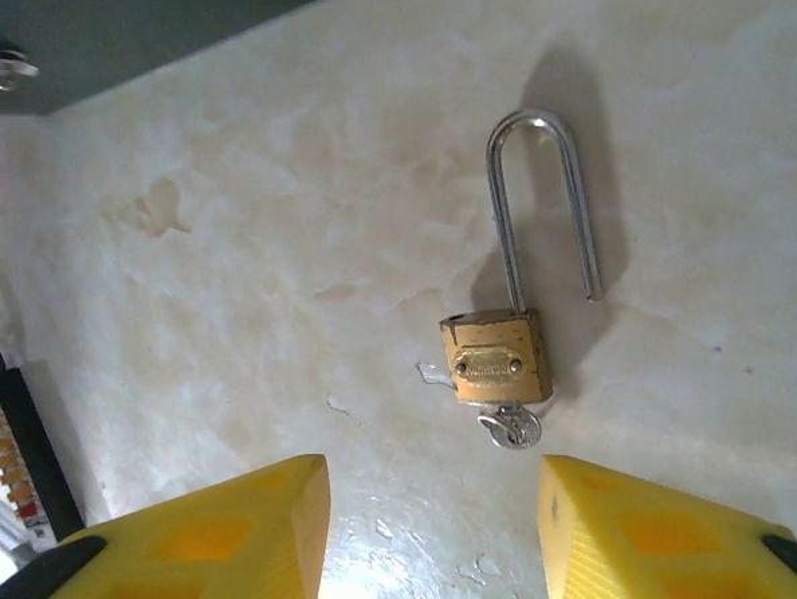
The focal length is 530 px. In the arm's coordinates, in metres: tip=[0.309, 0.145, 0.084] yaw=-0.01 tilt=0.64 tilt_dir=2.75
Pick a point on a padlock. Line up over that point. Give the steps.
Padlock: at (493, 347)
Going straight down, the gripper lands at: (572, 359)
Offset right in the picture ≈ -0.019 m
Offset up in the picture ≈ 0.004 m
Picture right, in the arm's axes = (cos(yaw), sin(yaw)) = (cos(-0.01), sin(-0.01)) = (1.000, -0.010)
Picture up, in the arm's axes = (-sin(yaw), cos(yaw)) = (0.010, 1.000)
Move = offset right × picture right + offset up × picture up = -0.019 × (1.000, -0.010) + 0.004 × (0.010, 1.000) = (-0.019, 0.004) m
New position = tip + move = (0.309, 0.145) + (-0.019, 0.004) = (0.290, 0.149) m
Length of the move = √((-0.019)² + 0.004²) = 0.019 m
Lined up to begin with (within 0.02 m)? 0.019 < 0.02, so yes
